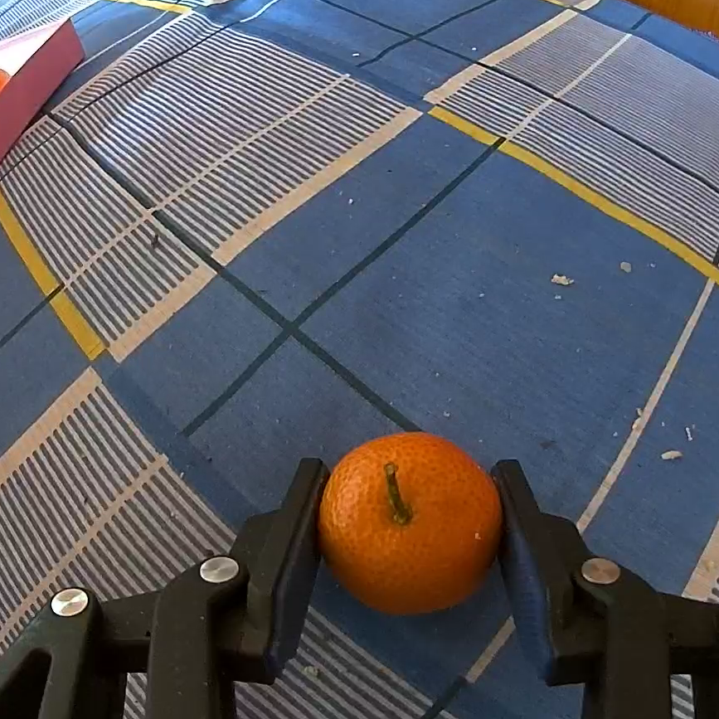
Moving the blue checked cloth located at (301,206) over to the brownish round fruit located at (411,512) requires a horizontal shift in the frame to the right.
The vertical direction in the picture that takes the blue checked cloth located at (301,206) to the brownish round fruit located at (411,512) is down.
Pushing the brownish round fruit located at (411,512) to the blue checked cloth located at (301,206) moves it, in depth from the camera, farther
